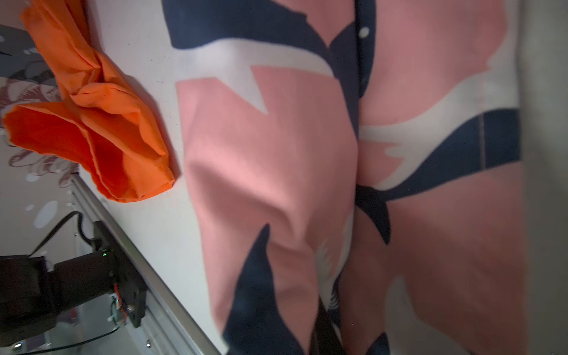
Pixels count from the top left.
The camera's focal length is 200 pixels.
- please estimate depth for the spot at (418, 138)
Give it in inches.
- 3.1 in
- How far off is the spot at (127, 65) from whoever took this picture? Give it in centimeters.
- 24.0 cm
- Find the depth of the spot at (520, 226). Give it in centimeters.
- 6.6 cm
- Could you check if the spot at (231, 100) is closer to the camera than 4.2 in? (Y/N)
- Y
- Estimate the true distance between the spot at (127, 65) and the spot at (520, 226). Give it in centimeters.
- 34.9 cm
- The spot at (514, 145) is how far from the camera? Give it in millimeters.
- 63 mm
